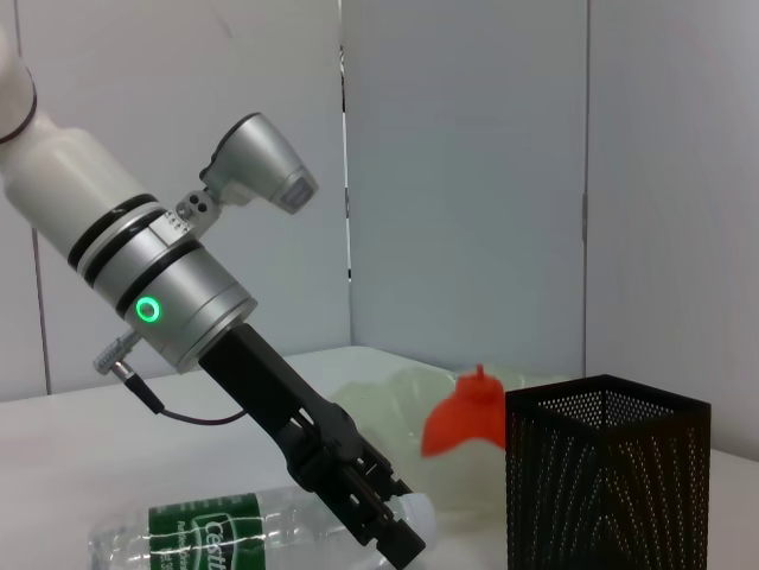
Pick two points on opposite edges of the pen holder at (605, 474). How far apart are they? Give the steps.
Physical size ≈ 9.7 cm
Opposite edges: (506, 472), (708, 472)
Apparent size = 708 − 506 = 202 px
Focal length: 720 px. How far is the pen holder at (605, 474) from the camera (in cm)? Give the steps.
Distance = focal length × physical size ÷ apparent size = 720 × 9.7 ÷ 202 = 34.6 cm
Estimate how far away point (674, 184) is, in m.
0.631
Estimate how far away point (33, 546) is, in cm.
45.6
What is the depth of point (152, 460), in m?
0.604
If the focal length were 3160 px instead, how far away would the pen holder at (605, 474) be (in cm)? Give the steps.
Distance = focal length × physical size ÷ apparent size = 3160 × 9.7 ÷ 202 = 151.7 cm
